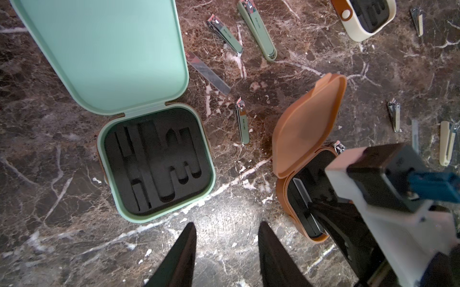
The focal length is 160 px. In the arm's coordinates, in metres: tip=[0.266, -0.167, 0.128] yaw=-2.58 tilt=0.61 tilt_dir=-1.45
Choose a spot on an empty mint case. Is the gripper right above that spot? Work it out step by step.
Empty mint case: pixel (104, 49)
Spot straight below the gripper: (202, 191)
Offset right in the picture ≈ -0.091 m
Offset up in the picture ≈ 0.126 m
Picture right, in the arm's axes = (cos(yaw), sin(yaw)) = (cos(-2.58), sin(-2.58)) = (-0.846, -0.533)
Picture up, in the arm's axes = (-sin(yaw), cos(yaw)) = (0.533, -0.846)
Move = offset right × picture right + offset up × picture up = -0.091 × (-0.846, -0.533) + 0.126 × (0.533, -0.846) = (0.144, -0.058) m
New position = tip + move = (0.266, -0.167) + (0.144, -0.058) = (0.410, -0.225) m
Length of the move = √(0.144² + (-0.058)²) = 0.155 m
Lined up (within 0.02 m)? 0.155 ≥ 0.02, so no
